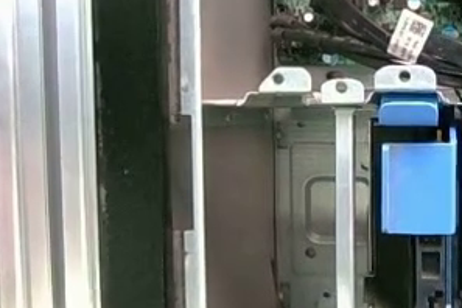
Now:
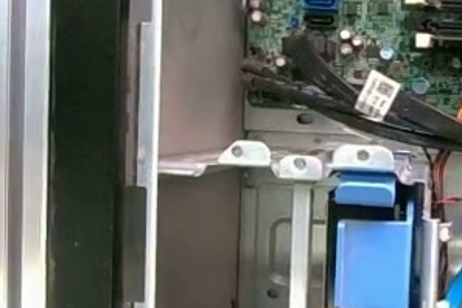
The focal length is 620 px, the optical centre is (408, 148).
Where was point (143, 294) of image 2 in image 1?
[193, 222]
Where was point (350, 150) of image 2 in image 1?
[392, 70]
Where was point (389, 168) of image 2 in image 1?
[432, 88]
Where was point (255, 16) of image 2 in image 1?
out of view
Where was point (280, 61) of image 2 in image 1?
[308, 16]
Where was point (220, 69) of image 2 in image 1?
[250, 24]
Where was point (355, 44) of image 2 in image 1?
out of view
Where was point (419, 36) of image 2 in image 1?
out of view
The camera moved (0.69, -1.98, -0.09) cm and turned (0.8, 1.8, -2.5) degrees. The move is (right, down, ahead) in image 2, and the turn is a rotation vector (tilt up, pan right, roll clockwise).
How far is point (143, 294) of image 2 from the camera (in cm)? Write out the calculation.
Match in image 1: (193, 222)
Lens distortion: small
Without the rotation = (193, 222) rotated by (-0.8, -1.8, 2.5) degrees = (167, 222)
Parallax in y = 222 - 294 = -72 px
Pixels from centre = 222 - 148 = 74 px
Depth = (focal length * move down - pixels from centre * move ahead) / parallax = (620 * (-1.98) - 74 * (-0.09)) / (-72) = (-1227.6 - (-6.66)) / (-72) = -1220.94 / (-72) = 17.0 cm
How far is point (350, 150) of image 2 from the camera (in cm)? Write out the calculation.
Match in image 1: (392, 70)
Lens distortion: small
Without the rotation = (392, 70) rotated by (-0.8, -1.8, 2.5) degrees = (376, 78)
Parallax in y = 78 - 150 = -72 px
Pixels from centre = 78 - 148 = -70 px
Depth = (focal length * move down - pixels from centre * move ahead) / parallax = (620 * (-1.98) - (-70) * (-0.09)) / (-72) = (-1227.6 - 6.3) / (-72) = -1233.9 / (-72) = 17.1 cm
